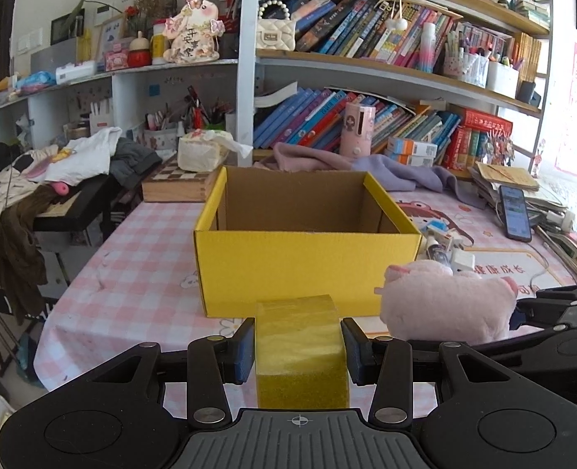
In three-dimensional space, how far apart are the pink-and-white checked tablecloth seen at x=133, y=262 and the point at x=465, y=391?
=> Looks like 18.7 inches.
Give me the direct distance from the point at x=316, y=208 to the point at x=420, y=119.
=> The distance is about 22.4 inches.
Figure out whether the pink-and-white checked tablecloth seen at x=133, y=262 or the point at x=539, y=350 is nearer the camera.
=> That would be the point at x=539, y=350.
Please estimate how far the point at x=539, y=350 lies from the point at x=224, y=88.
=> About 42.3 inches, straight-line.
How distant is the point at x=413, y=75 from the point at x=322, y=322?
=> 32.6 inches or so.
